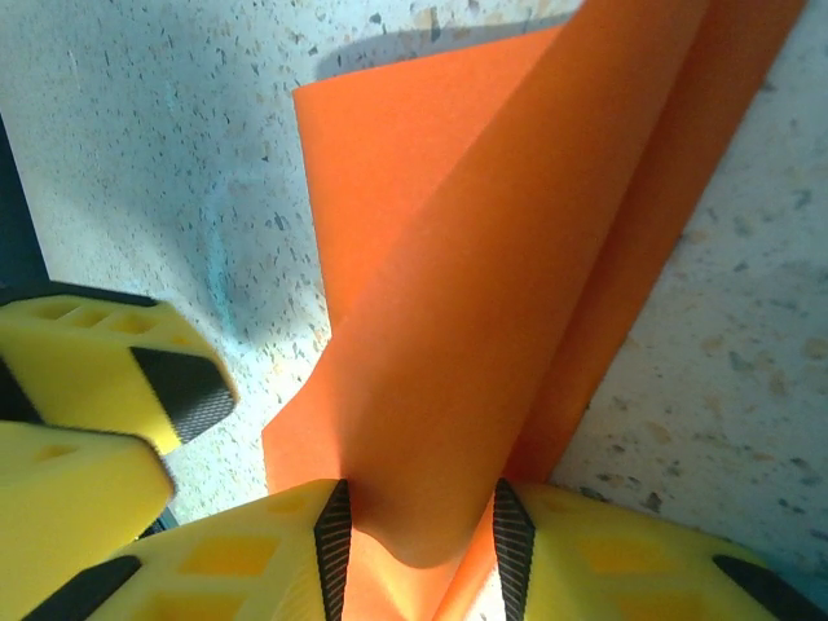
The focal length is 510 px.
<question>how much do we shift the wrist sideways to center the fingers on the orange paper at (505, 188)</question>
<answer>I'd say 1 cm right.</answer>
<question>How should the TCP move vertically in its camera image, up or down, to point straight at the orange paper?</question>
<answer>The gripper should go up.</answer>
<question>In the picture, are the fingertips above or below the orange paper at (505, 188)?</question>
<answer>The fingertips appear below the orange paper at (505, 188) in the picture.</answer>
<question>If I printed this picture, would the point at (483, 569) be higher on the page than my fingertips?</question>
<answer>No.</answer>
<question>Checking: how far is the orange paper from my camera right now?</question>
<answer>7 cm from the camera.</answer>
